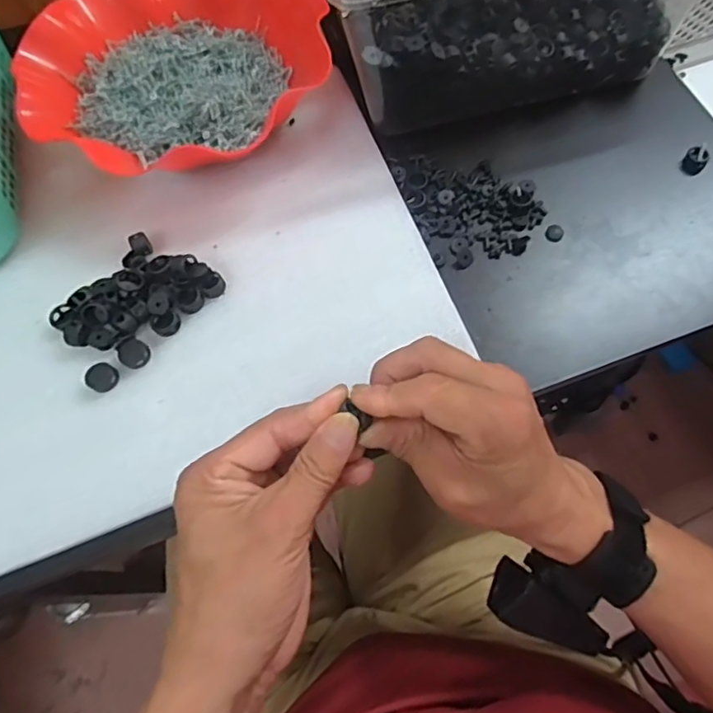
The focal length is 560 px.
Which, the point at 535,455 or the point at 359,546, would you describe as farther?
the point at 359,546

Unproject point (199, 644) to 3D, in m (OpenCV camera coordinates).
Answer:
(-0.061, 0.115, 0.263)

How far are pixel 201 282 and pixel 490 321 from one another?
20.0cm

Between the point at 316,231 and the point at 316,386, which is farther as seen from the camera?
the point at 316,231

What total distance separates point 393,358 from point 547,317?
5.58 inches

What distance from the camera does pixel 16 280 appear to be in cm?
42.2

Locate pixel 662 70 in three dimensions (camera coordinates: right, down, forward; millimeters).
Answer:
(304, -284, 480)

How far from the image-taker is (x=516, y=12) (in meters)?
0.41

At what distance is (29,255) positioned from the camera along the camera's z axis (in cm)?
43.0

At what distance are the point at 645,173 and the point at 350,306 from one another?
0.868ft

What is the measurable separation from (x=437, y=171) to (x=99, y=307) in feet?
0.85

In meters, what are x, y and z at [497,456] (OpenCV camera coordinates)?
(0.069, 0.045, 0.269)

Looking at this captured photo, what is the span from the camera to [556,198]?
15.73 inches

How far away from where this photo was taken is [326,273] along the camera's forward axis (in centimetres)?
39.3

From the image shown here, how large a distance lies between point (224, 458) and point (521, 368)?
0.647 ft

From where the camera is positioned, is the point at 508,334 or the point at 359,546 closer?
the point at 508,334

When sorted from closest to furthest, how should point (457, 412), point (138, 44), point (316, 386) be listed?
point (457, 412) < point (316, 386) < point (138, 44)

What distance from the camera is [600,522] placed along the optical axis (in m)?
0.30

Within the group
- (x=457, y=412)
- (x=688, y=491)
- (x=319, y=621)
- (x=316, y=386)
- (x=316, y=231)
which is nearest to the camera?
(x=457, y=412)

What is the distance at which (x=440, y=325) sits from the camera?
0.36 m

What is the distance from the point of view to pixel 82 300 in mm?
388

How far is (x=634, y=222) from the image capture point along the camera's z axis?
388 millimetres

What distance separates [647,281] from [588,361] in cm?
7.3
